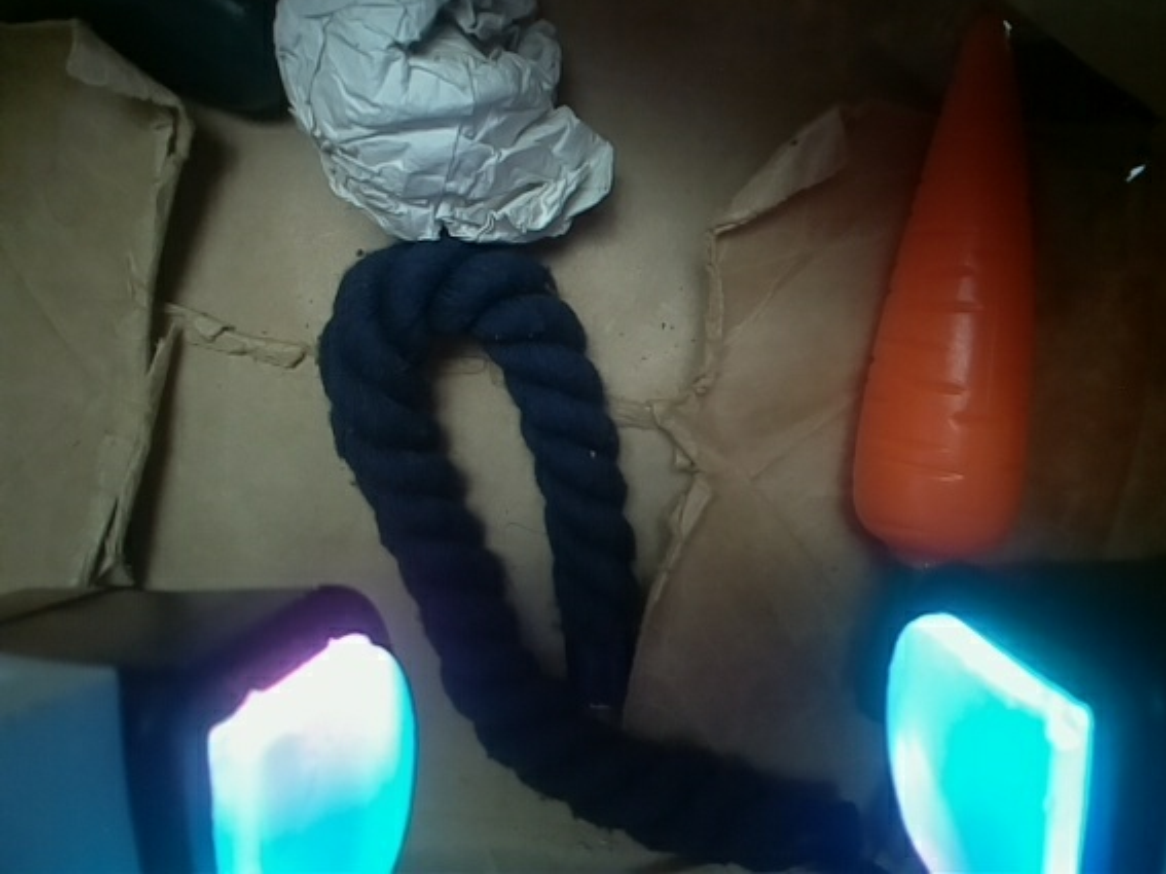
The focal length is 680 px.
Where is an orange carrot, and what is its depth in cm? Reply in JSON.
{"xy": [951, 332], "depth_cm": 12.1}
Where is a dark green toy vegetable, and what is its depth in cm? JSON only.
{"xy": [153, 11], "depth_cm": 11.0}
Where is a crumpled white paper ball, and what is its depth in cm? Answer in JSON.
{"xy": [432, 83], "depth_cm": 9.2}
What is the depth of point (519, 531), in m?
0.140
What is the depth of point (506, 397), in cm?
13.7
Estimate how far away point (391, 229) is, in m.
0.112
